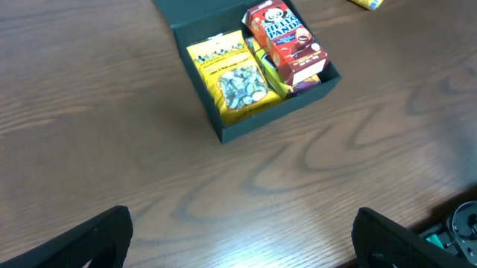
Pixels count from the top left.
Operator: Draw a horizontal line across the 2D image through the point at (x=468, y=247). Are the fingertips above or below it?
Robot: Above
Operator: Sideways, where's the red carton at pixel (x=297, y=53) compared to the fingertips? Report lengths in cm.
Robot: Right 8.1 centimeters
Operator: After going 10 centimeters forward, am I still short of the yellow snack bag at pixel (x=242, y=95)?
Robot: Yes
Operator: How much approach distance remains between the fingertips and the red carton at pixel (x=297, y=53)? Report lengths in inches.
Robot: Approximately 11.6 inches
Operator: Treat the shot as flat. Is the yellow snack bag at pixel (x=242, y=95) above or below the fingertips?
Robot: Above
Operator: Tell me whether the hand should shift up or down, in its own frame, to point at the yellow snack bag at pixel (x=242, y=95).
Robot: Down
